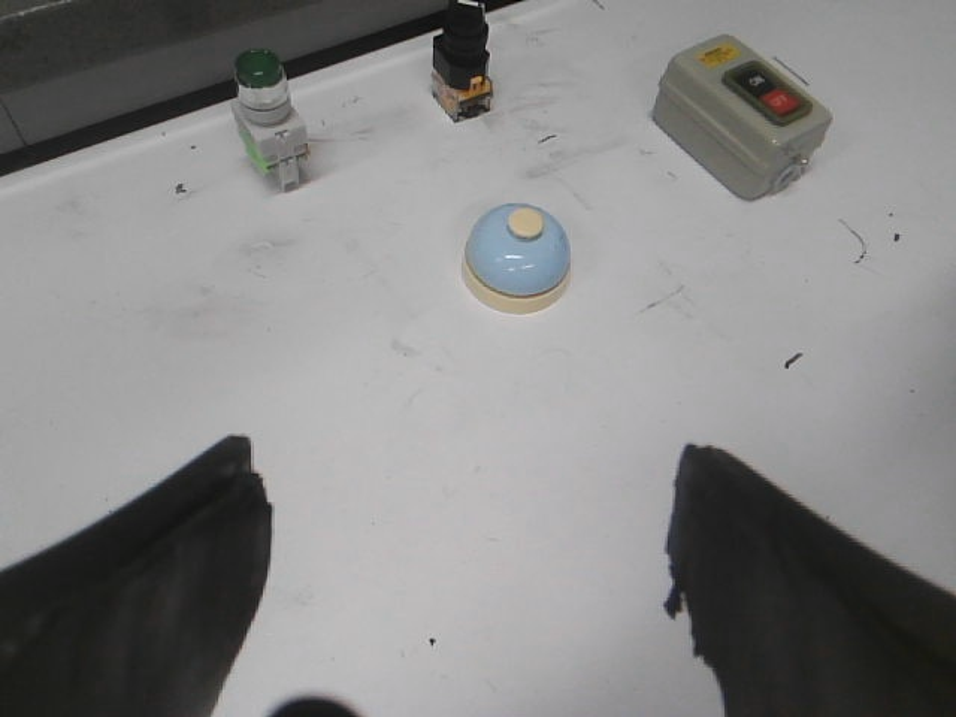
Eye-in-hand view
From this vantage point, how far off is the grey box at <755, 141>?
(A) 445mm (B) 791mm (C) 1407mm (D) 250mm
(A)
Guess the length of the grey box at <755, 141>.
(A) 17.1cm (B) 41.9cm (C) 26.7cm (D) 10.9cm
(D)
